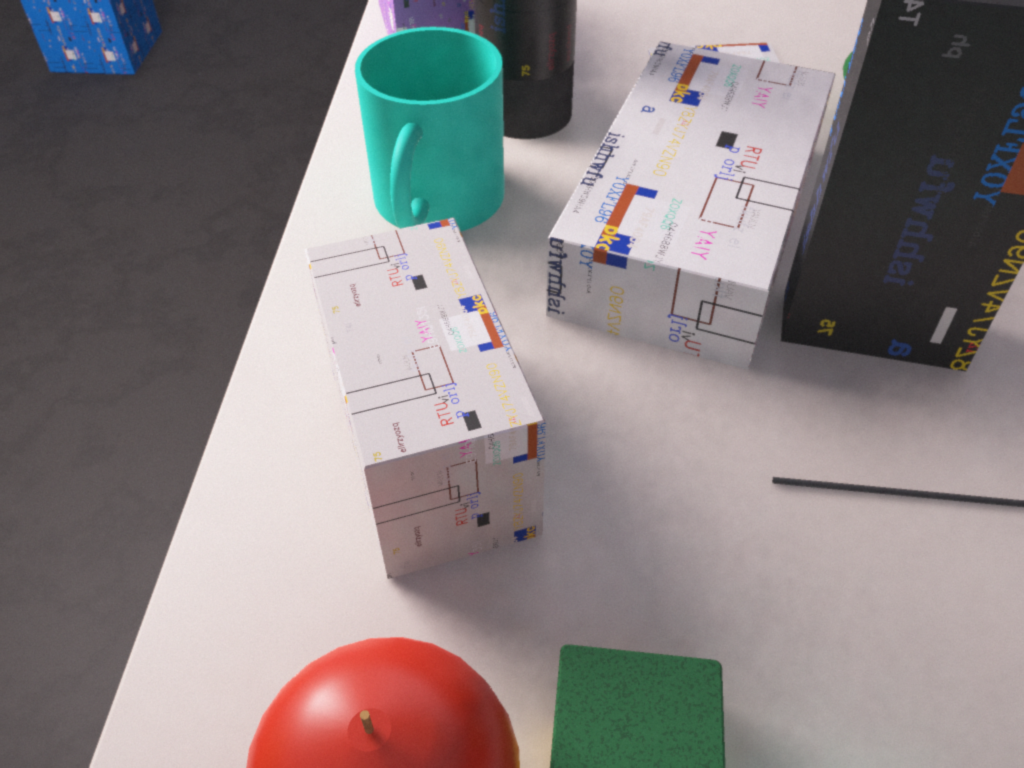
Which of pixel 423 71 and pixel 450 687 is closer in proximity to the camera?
pixel 450 687

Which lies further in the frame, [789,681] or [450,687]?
[789,681]

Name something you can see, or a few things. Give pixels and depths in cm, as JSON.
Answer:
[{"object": "mug", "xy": [433, 129], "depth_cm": 46.8}]

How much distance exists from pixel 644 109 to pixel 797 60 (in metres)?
0.195

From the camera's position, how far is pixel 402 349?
35.6cm

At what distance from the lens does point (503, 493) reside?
357 mm

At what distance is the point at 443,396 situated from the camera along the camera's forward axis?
340 mm

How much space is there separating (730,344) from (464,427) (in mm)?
167

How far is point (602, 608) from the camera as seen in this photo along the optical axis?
36.7 cm

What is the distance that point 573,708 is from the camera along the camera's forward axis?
310 mm

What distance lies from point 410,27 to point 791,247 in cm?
27.6

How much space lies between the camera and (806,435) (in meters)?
0.423

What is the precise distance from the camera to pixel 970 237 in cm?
39.2

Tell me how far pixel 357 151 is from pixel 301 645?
32.5cm

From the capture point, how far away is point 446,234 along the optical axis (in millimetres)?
401

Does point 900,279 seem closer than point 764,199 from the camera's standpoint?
Yes

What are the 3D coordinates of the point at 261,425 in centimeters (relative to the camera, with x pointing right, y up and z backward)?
(-11.5, -1.9, -43.0)

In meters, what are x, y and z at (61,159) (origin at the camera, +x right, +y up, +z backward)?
(-0.822, 0.410, -1.703)
